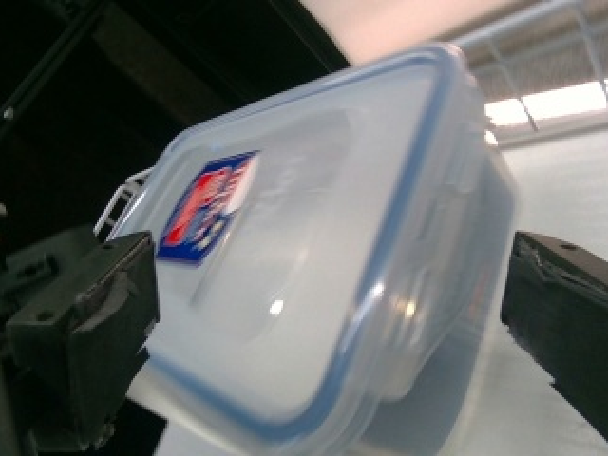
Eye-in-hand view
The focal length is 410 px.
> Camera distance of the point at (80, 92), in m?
1.087
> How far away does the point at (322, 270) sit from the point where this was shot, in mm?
113
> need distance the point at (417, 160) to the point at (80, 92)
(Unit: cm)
121.3
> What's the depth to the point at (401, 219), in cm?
10.3
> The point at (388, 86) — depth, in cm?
13.7
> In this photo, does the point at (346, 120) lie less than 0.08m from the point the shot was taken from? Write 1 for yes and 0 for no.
0
